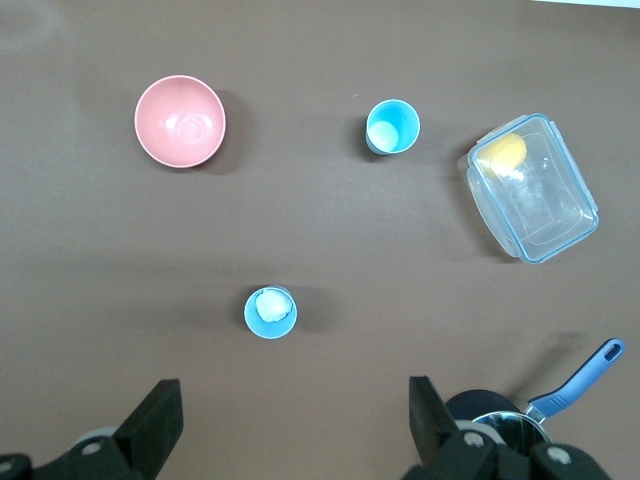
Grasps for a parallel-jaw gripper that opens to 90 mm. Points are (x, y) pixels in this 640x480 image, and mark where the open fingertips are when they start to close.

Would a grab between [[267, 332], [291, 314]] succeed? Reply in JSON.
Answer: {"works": false, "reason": "too_narrow"}

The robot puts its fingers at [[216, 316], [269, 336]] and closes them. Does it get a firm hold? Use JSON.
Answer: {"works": false, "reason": "slips"}

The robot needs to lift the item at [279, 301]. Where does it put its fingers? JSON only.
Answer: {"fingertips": [[247, 295], [298, 315]]}

